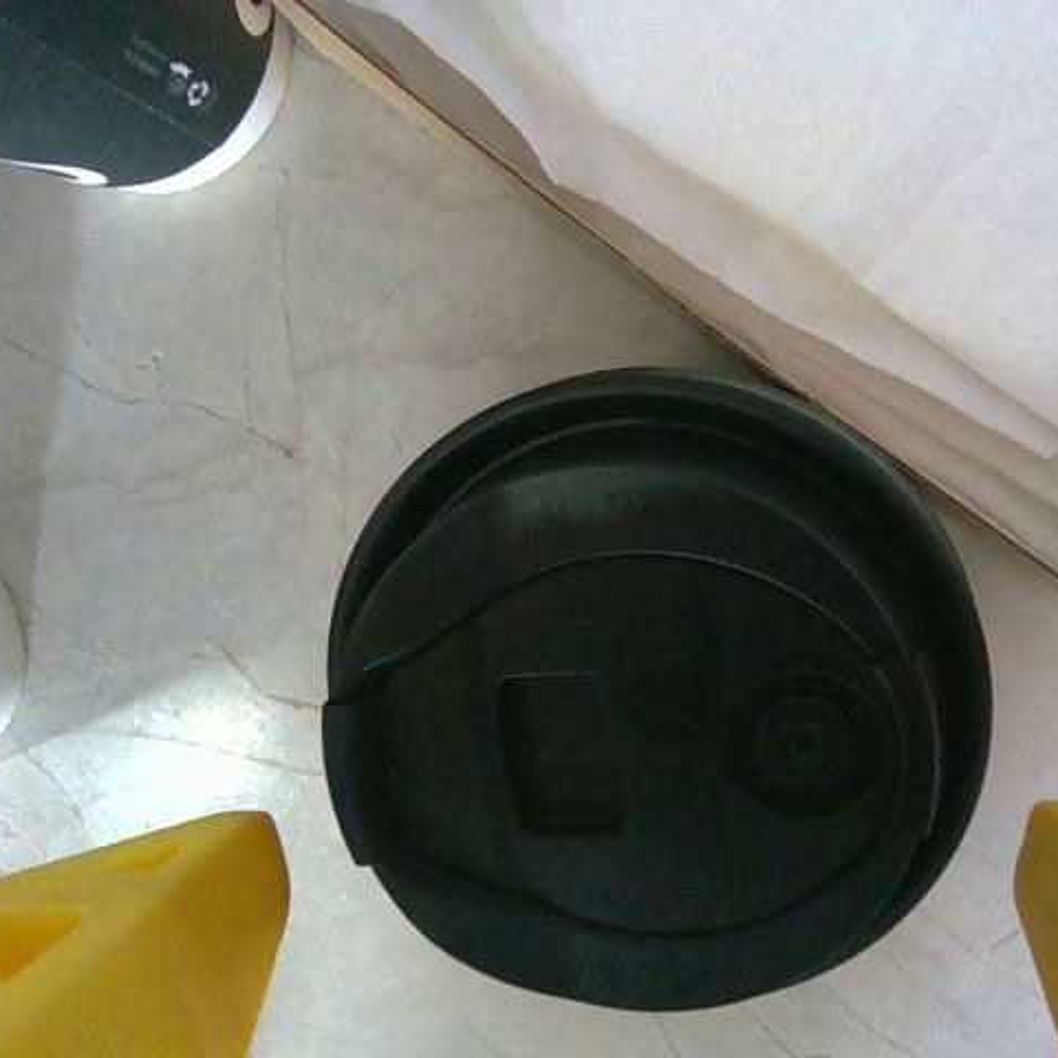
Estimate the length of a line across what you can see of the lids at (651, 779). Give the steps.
Real span: about 8.1 cm
Endpoints: (634, 1010), (683, 373)
Span in pixels = sqrt((683 - 634)^2 + (1010 - 373)^2) = 639 px
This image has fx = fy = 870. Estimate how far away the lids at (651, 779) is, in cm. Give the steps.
Depth = focal length * real span / span in pixels = 870 * 8.1 / 639 = 11.0 cm
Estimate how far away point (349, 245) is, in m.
0.179
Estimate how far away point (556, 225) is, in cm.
17.6
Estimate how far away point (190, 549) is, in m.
0.186
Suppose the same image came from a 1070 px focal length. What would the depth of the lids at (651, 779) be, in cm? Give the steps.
Depth = focal length * real span / span in pixels = 1070 * 8.1 / 639 = 13.6 cm
